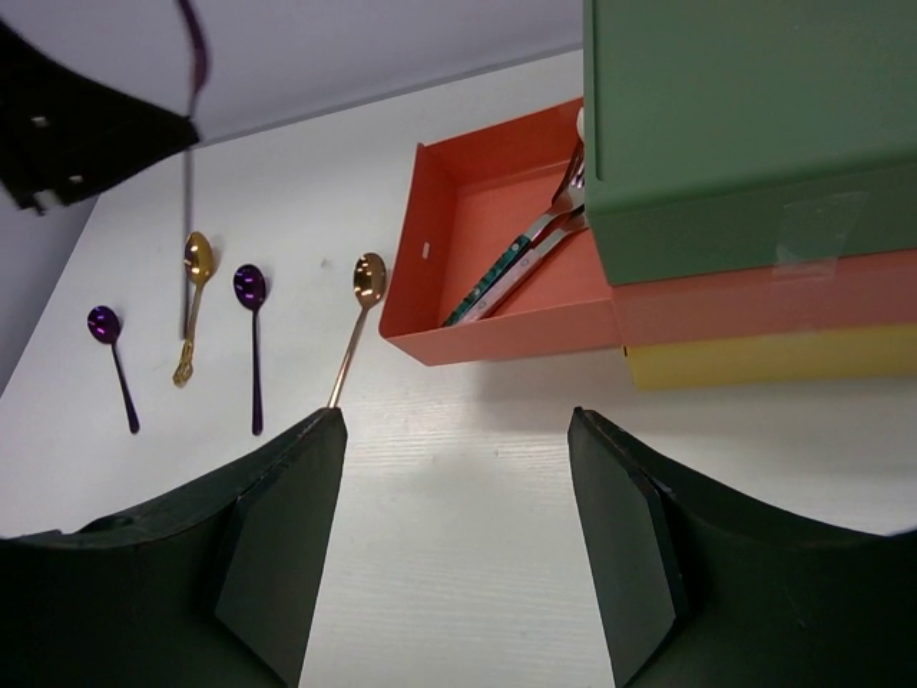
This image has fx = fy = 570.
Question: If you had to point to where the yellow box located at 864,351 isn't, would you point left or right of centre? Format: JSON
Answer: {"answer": "left"}

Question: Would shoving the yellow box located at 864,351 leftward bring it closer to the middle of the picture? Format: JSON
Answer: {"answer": "yes"}

